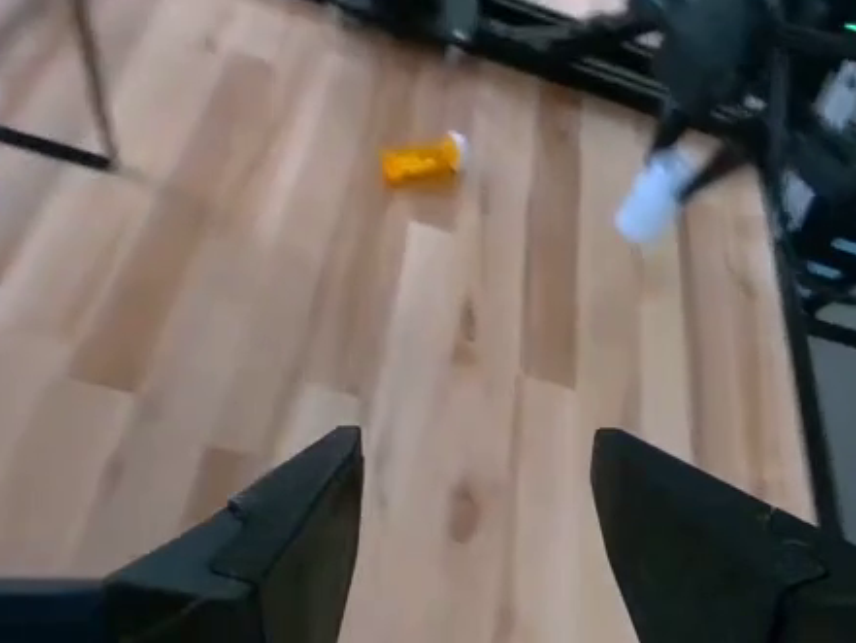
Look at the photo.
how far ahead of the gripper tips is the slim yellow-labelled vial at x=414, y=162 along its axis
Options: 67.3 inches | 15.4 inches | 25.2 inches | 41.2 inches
15.4 inches
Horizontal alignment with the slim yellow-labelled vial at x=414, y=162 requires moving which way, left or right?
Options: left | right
left
